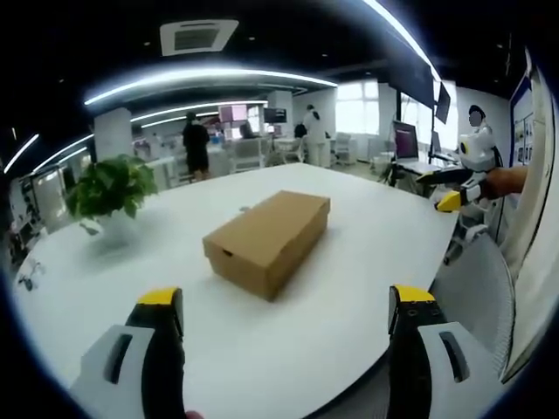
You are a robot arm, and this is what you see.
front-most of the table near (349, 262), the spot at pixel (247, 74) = table near (349, 262)
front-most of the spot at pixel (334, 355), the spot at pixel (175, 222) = spot at pixel (334, 355)
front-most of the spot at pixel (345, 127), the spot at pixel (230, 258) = spot at pixel (230, 258)
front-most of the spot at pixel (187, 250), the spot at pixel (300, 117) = spot at pixel (187, 250)
